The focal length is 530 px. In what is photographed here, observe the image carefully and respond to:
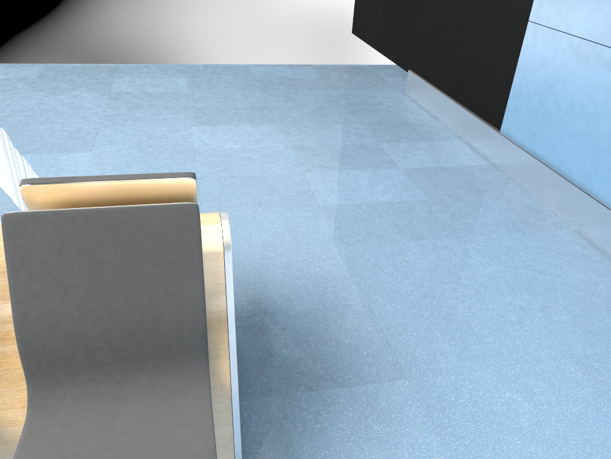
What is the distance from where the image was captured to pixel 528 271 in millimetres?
2851

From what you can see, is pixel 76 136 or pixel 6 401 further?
pixel 76 136

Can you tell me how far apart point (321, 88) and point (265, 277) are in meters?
3.44

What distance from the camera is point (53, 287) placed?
1.38m

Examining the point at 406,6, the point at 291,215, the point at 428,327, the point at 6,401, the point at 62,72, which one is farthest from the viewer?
the point at 406,6

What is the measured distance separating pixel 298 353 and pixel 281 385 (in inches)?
7.4

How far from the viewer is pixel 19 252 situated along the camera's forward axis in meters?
1.35

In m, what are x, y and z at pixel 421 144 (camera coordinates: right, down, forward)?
(0.96, -0.70, 4.37)

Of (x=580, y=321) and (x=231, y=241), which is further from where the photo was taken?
(x=231, y=241)

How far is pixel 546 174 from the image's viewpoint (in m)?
3.50

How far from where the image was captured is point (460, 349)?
229cm

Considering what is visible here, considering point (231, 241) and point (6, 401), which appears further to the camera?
point (231, 241)

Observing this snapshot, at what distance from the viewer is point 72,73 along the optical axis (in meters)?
5.55

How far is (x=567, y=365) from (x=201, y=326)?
1.63 m

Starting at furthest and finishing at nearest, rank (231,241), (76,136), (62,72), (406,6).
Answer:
(406,6) > (62,72) > (76,136) > (231,241)

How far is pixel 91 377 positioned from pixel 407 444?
1.09 m

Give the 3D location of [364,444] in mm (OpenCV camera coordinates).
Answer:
(208, 753, 1856)

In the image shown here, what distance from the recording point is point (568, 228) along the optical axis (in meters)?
3.29

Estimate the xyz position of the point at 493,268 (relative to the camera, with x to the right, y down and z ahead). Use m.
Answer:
(1.02, 0.21, 2.86)

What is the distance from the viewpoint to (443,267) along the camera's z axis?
283 centimetres

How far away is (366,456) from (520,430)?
0.60m

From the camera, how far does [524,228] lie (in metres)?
3.25

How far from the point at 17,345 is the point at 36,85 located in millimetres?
4527
